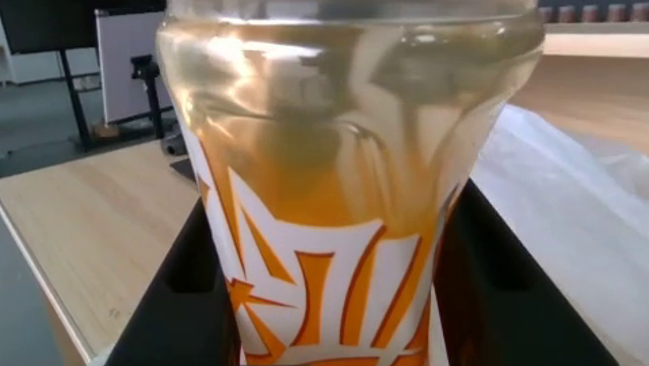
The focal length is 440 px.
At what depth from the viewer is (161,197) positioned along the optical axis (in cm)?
55.1

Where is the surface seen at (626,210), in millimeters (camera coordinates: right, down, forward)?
(144, 13, 221)

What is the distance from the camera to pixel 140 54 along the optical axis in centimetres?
98.5

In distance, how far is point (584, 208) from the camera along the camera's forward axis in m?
0.232

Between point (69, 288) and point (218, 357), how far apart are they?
1.266ft

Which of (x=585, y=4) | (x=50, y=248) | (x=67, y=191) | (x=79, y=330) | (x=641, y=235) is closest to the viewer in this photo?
(x=641, y=235)

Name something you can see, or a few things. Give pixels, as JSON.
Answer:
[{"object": "label", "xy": [332, 297]}]

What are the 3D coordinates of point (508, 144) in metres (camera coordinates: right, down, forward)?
(0.105, -0.022, 0.260)

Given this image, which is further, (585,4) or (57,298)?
(585,4)

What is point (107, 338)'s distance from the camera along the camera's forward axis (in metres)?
0.328

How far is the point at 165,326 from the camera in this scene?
0.075 metres

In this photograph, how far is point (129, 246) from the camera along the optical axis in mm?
449

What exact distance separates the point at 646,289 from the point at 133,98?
3.394ft

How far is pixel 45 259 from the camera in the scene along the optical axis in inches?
17.12

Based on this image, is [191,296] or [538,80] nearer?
[191,296]

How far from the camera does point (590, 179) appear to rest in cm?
23.1

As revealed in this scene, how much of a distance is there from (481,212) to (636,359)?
0.633 ft

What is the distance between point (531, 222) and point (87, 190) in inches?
21.53
